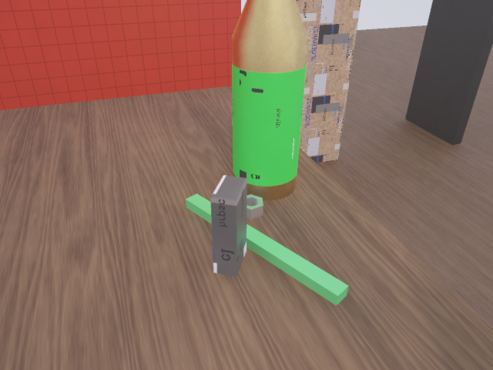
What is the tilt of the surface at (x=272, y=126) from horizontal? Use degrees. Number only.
90

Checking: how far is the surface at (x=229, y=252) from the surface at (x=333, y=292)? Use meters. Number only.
0.069

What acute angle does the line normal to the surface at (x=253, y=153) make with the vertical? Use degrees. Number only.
90

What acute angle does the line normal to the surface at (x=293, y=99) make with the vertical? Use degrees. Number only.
90

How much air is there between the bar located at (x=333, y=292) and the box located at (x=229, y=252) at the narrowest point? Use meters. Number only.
0.003

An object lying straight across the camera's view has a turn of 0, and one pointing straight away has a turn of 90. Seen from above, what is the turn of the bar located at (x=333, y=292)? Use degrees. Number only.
45

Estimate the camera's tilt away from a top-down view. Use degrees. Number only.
58

